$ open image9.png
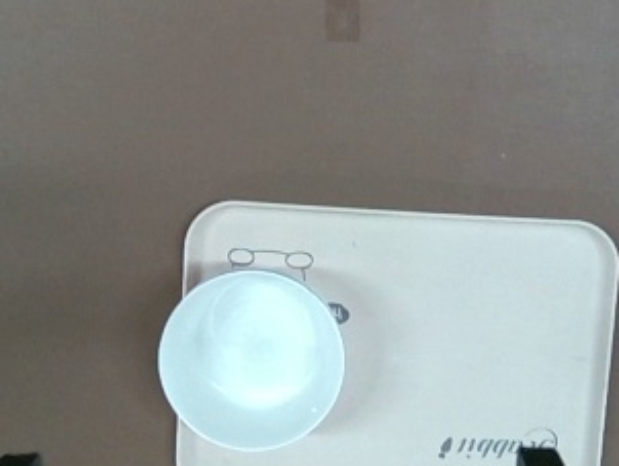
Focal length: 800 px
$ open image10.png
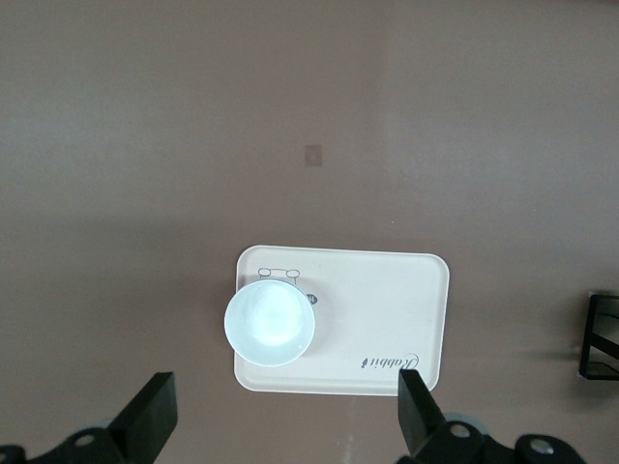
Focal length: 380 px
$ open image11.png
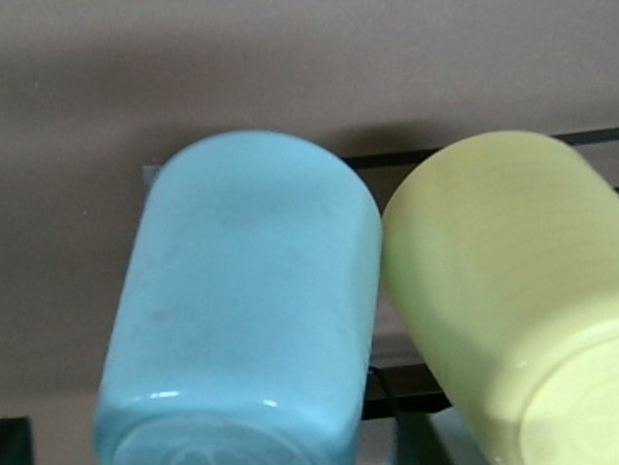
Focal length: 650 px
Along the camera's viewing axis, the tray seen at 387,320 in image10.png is 56 centimeters out.
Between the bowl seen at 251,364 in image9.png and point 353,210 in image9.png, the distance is 13 centimeters.
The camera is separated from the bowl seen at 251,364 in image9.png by 56 centimeters.
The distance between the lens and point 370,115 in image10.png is 52 centimeters.
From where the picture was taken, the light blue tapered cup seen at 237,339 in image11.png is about 14 centimeters away.
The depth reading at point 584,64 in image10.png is 52 centimeters.
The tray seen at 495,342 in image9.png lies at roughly 58 centimeters from the camera.
